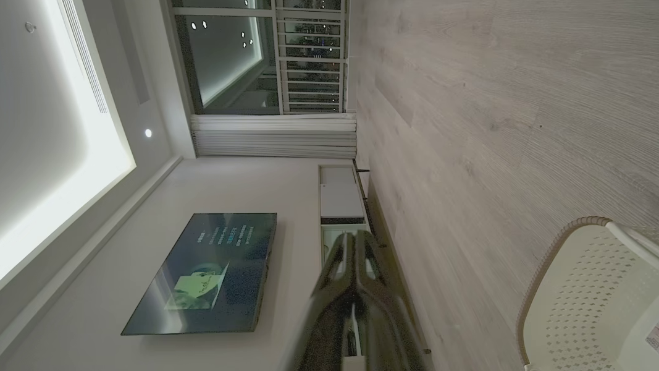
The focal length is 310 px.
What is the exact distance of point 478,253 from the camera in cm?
94.3

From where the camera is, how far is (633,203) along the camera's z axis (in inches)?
17.34

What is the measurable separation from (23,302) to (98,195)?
0.994 metres

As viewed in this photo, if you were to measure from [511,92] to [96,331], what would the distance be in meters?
2.212

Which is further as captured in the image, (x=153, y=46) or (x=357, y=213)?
(x=153, y=46)

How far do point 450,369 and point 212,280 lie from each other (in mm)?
1395

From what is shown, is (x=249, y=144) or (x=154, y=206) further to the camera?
(x=249, y=144)

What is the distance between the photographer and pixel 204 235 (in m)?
2.328

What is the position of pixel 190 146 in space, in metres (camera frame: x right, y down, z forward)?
(-1.670, -0.468, 3.855)

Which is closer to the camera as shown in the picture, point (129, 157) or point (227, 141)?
point (129, 157)

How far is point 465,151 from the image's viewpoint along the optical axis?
1.021 m

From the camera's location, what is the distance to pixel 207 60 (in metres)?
4.009

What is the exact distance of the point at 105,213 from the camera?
106.30 inches

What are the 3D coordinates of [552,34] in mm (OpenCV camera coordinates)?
(466, -315, 609)

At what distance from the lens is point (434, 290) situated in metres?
1.351

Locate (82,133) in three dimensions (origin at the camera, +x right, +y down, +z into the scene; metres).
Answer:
(-2.172, -0.458, 2.842)

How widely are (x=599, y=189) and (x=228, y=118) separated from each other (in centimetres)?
382.5

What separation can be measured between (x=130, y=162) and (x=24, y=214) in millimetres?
1065

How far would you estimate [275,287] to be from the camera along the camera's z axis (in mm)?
1901

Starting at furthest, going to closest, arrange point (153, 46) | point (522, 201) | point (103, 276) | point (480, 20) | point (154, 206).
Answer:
point (153, 46) → point (154, 206) → point (103, 276) → point (480, 20) → point (522, 201)

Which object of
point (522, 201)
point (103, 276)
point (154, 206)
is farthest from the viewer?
point (154, 206)

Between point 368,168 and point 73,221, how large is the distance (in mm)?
2443

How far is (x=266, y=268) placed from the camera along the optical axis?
1985 millimetres
